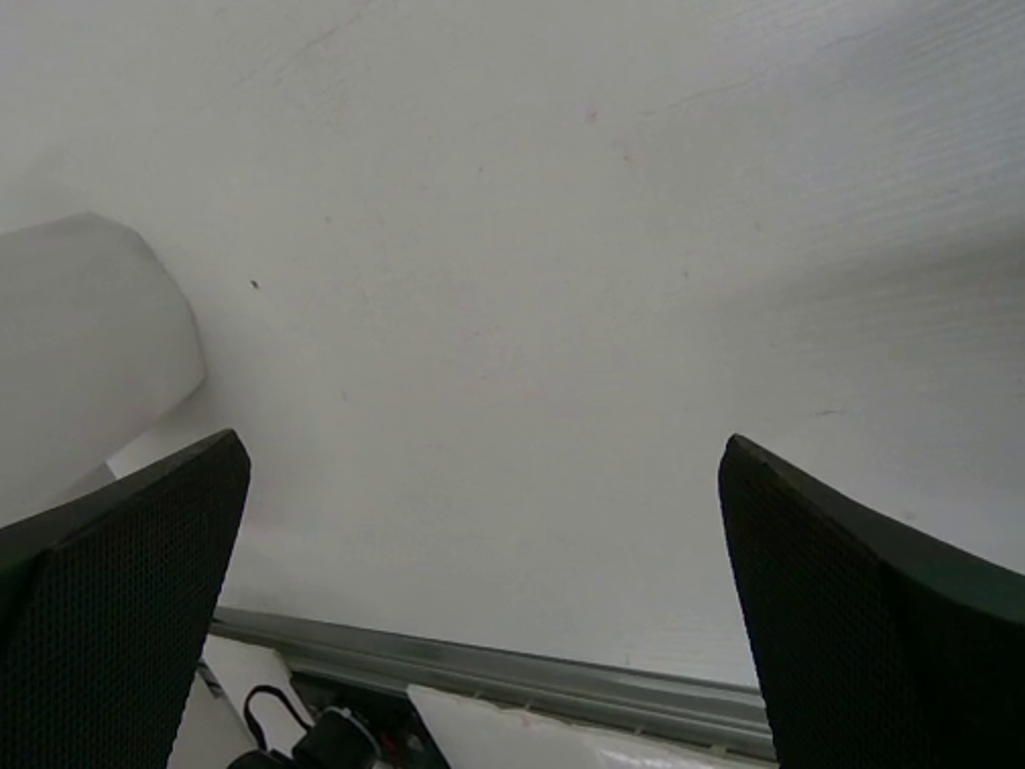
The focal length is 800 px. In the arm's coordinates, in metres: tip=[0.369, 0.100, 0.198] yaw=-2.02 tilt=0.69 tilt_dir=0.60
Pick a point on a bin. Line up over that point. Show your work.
Bin: at (27, 365)
Spot straight below the gripper: (805, 175)
Error right in the image: about -0.400 m
Error up in the image: about -0.167 m
Image right, in the arm's axes = (cos(yaw), sin(yaw)) = (cos(-2.02), sin(-2.02)) = (-0.434, -0.901)
Image up, in the arm's axes = (-sin(yaw), cos(yaw)) = (0.901, -0.434)
Move = error right * image right + error up * image up = -0.400 * (-0.434, -0.901) + (-0.167) * (0.901, -0.434) = (0.023, 0.433) m
Target = tip + move = (0.369, 0.100) + (0.023, 0.433) = (0.392, 0.533) m
Length of the move = sqrt(0.023^2 + 0.433^2) = 0.434 m
Lined up to begin with (within 0.02 m)? 0.434 >= 0.02, so no
